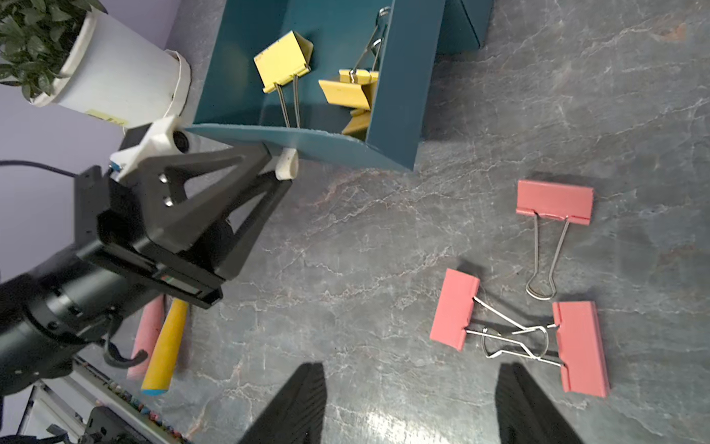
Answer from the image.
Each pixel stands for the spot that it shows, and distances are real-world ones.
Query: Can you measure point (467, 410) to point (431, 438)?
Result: 35 millimetres.
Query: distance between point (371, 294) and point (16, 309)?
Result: 223 millimetres.
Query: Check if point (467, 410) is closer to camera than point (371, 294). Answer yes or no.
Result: Yes.
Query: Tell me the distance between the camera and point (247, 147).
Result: 242 millimetres.
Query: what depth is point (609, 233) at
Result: 213 millimetres.
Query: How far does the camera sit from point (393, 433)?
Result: 282 millimetres.
